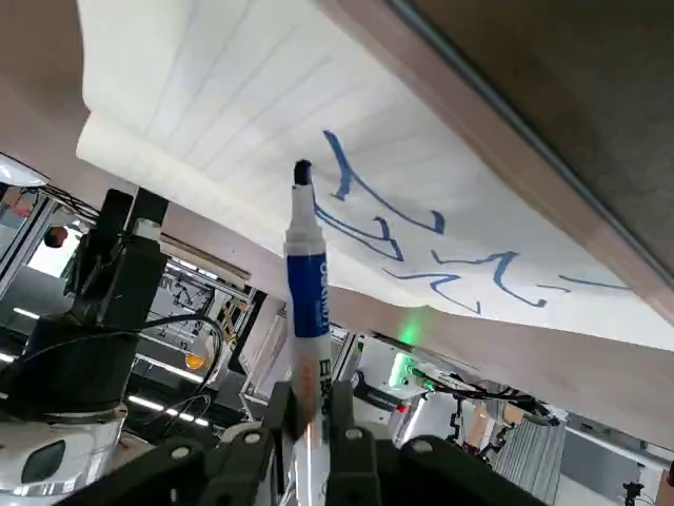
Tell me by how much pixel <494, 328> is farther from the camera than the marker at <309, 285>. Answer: 15.9 cm
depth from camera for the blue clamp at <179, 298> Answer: I can't tell, because I don't see any blue clamp.
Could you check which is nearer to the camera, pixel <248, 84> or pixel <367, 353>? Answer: pixel <248, 84>
